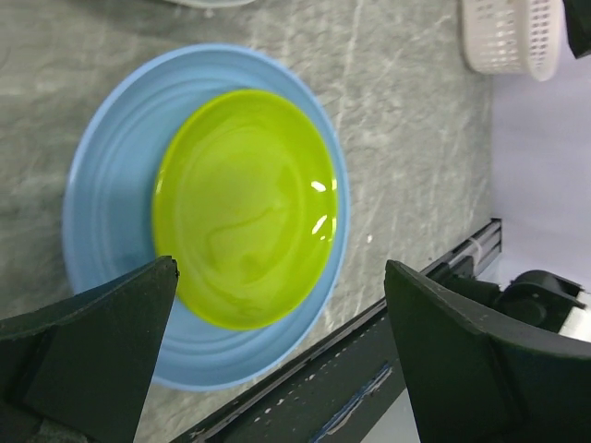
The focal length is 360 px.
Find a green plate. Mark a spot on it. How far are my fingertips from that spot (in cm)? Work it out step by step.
Where the fingertips would meet: at (279, 266), depth ≈ 14.9 cm
Green plate: at (245, 200), depth ≈ 23.5 cm
Ahead = object depth - fingertip depth = 23.5 - 14.9 = 8.6 cm
Right of the fingertips ≈ -2.6 cm
Down from the fingertips ≈ -3.3 cm
Distance = sqrt(ahead^2 + right^2 + down^2) = sqrt(8.6^2 + (-2.6)^2 + (-3.3)^2) = 9.6 cm
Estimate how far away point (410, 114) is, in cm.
41.1
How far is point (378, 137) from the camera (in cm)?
36.5
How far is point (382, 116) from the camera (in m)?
0.368
